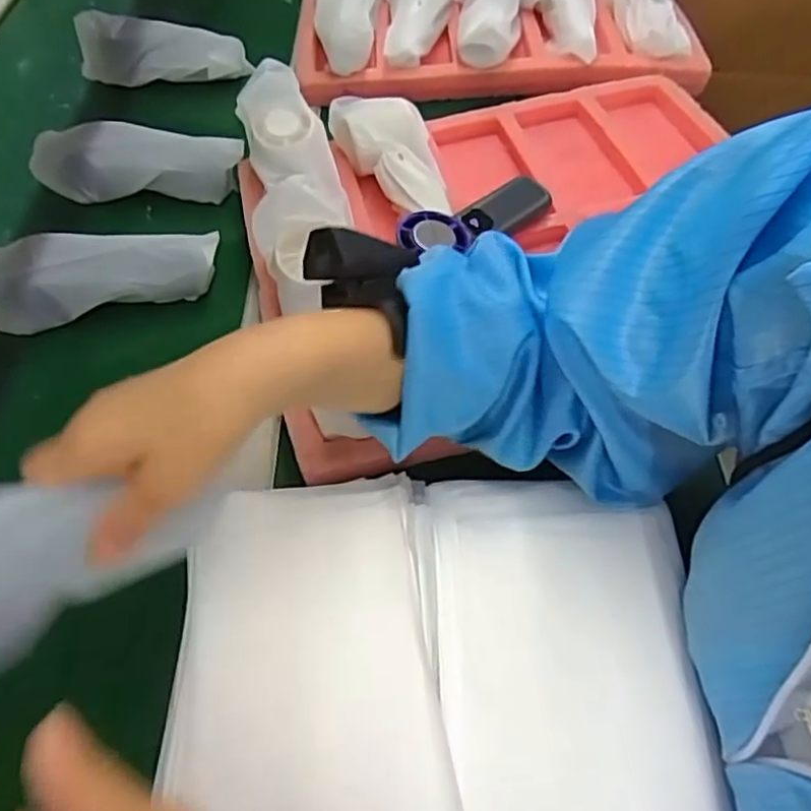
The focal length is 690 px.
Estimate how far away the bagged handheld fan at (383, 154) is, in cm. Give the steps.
Opposite edges: (332, 101), (451, 213)
Real size ≈ 14.2 cm
Size in pixels = √((451 − 332)² + (213 − 101)²) = 163 px
Distance from the camera = focal length × real size / size in pixels = 690 × 14.2 / 163 = 60.1 cm
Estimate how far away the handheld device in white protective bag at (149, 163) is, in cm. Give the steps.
Opposite edges: (29, 162), (239, 162)
Real size ≈ 19.3 cm
Size in pixels = 239 − 29 = 210 px
Distance from the camera = focal length × real size / size in pixels = 690 × 19.3 / 210 = 63.4 cm
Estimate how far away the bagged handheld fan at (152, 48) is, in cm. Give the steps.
Opposite edges: (77, 40), (253, 70)
Real size ≈ 19.6 cm
Size in pixels = √((253 − 77)² + (70 − 40)²) = 179 px
Distance from the camera = focal length × real size / size in pixels = 690 × 19.6 / 179 = 75.6 cm
